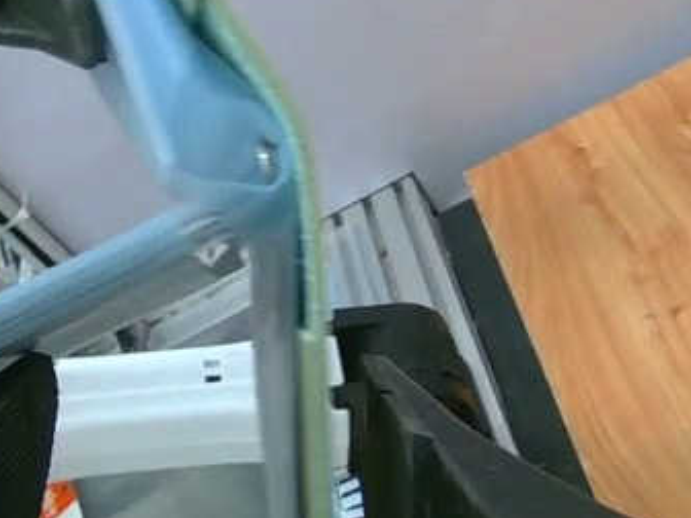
Q1. Give me the range from the camera to the point at (671, 161).
A1. Approx. 64.8 centimeters.

Q2. Please estimate how far the point at (383, 198) lies from the point at (97, 188).
A2. Approx. 24.5 centimeters.

Q3. Depth of the point at (85, 218) from the viewer?
A3. Approx. 74.4 centimeters.

Q4. Give me the range from the camera to the point at (3, 227).
A4. Approx. 70.9 centimeters.

Q5. Is the point at (383, 198) farther from the camera than the point at (638, 434)?
A5. Yes.

Q6. Give the depth of the point at (393, 249) relative to the camera.
A6. Approx. 72.8 centimeters.

Q7. What's the z-distance of the point at (97, 188) from the camera?
A7. Approx. 72.6 centimeters.

